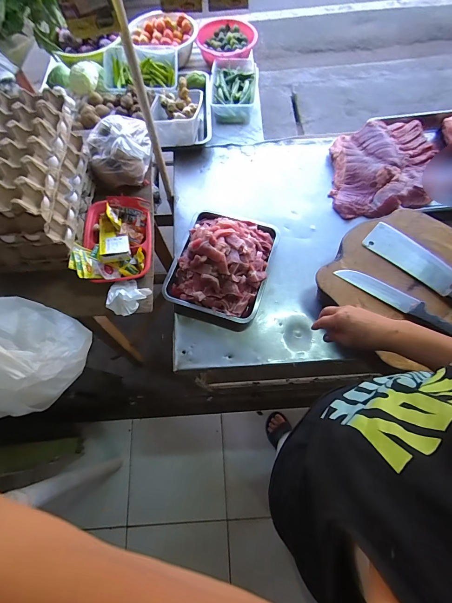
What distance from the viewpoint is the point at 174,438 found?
4.247 feet

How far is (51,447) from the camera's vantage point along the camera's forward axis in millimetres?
1089

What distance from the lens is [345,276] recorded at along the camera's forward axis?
73.0cm

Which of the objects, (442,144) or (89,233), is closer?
(89,233)

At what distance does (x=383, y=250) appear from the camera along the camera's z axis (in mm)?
761

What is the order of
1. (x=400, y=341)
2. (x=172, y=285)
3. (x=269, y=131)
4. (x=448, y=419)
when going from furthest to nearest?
(x=269, y=131)
(x=172, y=285)
(x=400, y=341)
(x=448, y=419)

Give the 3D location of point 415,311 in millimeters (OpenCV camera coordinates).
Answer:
(435, 23, 687)

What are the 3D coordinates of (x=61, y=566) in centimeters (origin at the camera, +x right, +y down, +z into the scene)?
(-9.0, 14.4, 16.3)

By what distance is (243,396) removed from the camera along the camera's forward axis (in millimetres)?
1385

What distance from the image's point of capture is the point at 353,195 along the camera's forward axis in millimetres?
919

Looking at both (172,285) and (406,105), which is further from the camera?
(406,105)

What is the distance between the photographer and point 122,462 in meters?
1.232

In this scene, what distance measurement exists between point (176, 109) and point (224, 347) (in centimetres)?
79.6

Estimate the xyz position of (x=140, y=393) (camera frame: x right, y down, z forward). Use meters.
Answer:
(-0.397, 0.427, 1.387)

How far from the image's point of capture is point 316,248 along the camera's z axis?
2.853ft

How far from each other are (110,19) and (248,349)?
2.303 feet

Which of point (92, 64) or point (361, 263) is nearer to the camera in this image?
point (361, 263)

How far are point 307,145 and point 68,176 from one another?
2.527ft

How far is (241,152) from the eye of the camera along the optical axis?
1.013m

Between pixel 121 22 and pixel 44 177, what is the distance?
0.301m

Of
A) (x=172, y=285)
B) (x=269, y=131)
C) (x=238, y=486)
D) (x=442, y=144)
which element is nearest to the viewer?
(x=172, y=285)

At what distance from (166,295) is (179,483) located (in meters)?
0.894

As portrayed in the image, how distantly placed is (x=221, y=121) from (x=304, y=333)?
2.627 ft
